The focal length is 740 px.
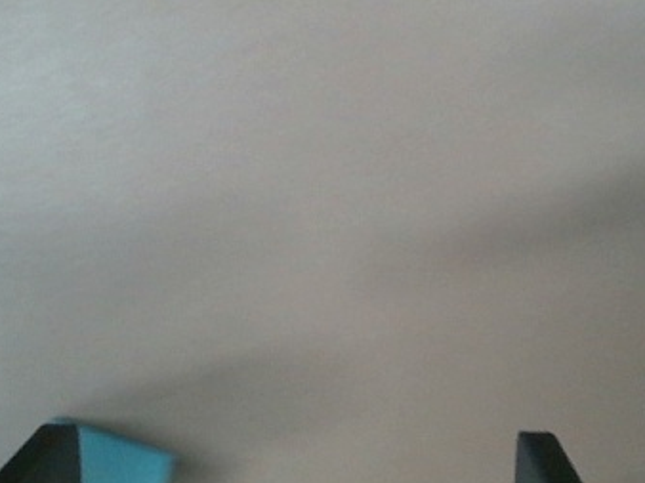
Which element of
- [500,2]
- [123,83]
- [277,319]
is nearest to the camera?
[500,2]

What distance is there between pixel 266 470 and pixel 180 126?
0.163 meters

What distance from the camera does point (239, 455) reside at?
1.151 ft

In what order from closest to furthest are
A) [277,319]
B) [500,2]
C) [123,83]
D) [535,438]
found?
1. [535,438]
2. [500,2]
3. [123,83]
4. [277,319]

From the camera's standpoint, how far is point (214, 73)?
1.001 ft

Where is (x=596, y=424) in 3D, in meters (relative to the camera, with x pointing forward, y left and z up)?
(0.329, -0.121, -0.081)

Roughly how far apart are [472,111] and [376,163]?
45 mm

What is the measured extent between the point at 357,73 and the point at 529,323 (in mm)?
130

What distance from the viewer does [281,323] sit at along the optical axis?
0.331 m

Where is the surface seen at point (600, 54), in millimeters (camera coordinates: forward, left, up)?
(287, -111, 75)

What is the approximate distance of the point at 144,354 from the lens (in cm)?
34.2

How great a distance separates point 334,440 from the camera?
1.127 feet

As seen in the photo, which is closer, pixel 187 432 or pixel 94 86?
pixel 94 86

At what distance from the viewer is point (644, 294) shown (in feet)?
1.021

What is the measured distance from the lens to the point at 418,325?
0.325m

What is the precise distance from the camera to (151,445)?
35.4 centimetres

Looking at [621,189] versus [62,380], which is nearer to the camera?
[621,189]

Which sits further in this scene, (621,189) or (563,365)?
(563,365)

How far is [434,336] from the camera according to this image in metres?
0.326

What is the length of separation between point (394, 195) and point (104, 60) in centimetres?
13.5

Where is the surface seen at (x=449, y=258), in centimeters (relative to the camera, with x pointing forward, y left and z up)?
(31.6, -5.4, -0.7)

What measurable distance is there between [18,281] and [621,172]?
0.267m

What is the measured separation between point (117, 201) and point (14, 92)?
6.4 cm
